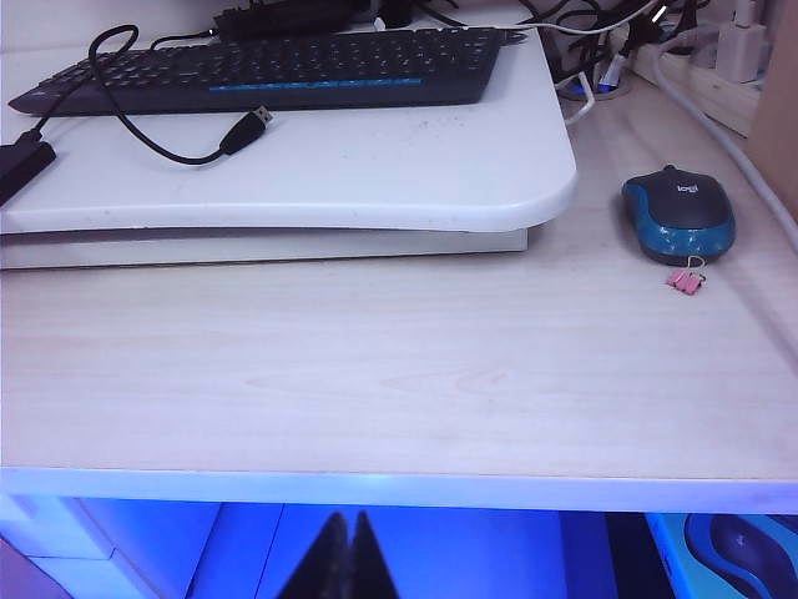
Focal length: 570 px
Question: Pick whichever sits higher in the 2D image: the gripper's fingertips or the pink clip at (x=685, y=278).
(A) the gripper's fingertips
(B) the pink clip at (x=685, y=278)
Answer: (B)

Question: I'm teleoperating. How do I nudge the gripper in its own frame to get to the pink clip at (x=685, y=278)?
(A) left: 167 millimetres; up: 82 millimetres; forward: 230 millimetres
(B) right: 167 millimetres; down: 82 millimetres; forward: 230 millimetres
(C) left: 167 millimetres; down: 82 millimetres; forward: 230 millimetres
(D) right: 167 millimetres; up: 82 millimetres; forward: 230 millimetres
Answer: (B)

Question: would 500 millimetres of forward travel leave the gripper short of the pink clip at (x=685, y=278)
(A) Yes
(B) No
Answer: (B)

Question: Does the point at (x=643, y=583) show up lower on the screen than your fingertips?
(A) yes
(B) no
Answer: (A)

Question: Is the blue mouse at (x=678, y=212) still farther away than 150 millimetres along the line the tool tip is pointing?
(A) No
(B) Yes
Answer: (B)

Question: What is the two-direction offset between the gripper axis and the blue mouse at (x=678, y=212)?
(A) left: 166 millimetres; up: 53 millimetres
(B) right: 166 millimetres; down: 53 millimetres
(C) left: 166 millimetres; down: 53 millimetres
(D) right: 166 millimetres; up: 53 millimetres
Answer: (B)

